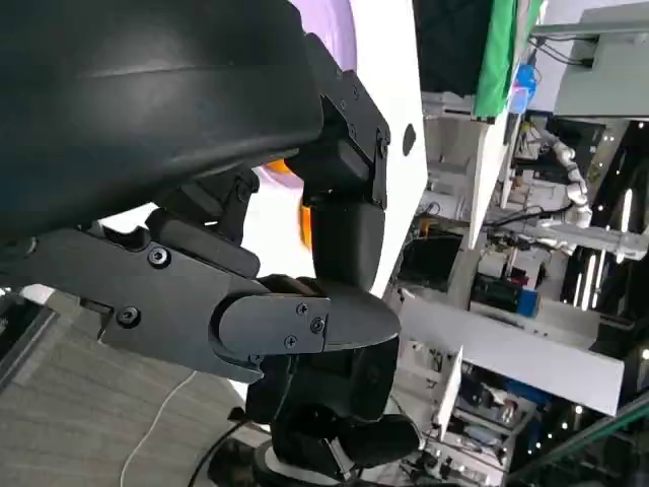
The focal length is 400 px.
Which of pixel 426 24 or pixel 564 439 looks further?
pixel 564 439

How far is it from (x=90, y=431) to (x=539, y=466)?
4675mm

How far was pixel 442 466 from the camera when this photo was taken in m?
3.109

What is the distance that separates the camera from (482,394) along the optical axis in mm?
4218

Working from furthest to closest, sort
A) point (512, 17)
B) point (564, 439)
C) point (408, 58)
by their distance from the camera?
point (564, 439) → point (512, 17) → point (408, 58)

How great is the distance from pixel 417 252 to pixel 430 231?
0.185 meters

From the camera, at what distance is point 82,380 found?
3.581 ft

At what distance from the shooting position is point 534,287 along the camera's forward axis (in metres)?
4.650

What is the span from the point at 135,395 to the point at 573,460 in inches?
183.00

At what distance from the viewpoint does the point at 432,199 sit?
2.726m

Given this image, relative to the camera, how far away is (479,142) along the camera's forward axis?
3.732 feet

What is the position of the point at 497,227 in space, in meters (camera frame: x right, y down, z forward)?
(1.124, -0.117, 2.676)

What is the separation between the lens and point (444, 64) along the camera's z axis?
3.237 feet

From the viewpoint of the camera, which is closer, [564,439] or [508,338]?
[508,338]

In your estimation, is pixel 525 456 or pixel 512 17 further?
pixel 525 456

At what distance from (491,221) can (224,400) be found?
2.015m

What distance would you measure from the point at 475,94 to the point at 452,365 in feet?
7.954

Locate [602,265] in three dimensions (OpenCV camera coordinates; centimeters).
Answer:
(300.1, 22.3, 434.8)

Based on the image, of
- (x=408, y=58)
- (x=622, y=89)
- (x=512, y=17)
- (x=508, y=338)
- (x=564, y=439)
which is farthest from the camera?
(x=564, y=439)

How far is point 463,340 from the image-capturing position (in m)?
3.210

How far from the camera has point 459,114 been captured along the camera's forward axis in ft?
3.561

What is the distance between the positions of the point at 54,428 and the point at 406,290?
283.4 centimetres

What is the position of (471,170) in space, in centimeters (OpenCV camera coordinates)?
(49.1, -25.9, 139.0)
